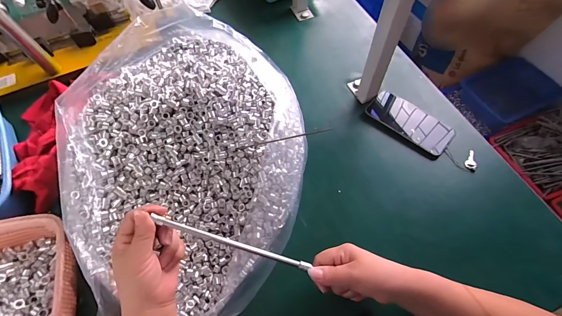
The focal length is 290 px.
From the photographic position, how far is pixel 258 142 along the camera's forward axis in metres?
0.459

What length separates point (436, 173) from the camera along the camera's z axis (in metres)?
0.511

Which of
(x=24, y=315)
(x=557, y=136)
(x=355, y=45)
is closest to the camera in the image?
(x=24, y=315)

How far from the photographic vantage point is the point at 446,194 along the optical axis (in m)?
0.493

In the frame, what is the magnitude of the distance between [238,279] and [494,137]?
3.974ft

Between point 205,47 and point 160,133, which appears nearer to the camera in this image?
point 160,133

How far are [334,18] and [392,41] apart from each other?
11.60 inches

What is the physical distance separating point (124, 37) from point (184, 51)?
117 mm

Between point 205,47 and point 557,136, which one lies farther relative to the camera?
point 557,136

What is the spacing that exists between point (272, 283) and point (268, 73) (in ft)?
1.133

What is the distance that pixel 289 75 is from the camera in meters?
0.663

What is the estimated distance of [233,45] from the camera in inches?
22.50

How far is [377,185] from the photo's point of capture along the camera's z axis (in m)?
0.508

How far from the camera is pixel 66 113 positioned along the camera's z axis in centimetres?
42.6

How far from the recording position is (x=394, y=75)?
0.648 m

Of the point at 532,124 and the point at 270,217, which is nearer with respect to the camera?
the point at 270,217

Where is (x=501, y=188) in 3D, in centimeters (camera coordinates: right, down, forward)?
(36.8, 5.1, 48.0)

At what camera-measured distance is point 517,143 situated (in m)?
1.199

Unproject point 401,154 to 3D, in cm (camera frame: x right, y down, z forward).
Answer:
(22.0, -0.6, 52.8)

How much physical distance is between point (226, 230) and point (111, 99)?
28.1 cm

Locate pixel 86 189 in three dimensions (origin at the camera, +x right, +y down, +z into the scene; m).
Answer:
(-0.287, 0.046, 0.426)

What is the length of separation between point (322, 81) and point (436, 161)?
0.278m

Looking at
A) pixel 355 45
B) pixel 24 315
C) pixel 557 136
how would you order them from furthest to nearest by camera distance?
pixel 557 136
pixel 355 45
pixel 24 315
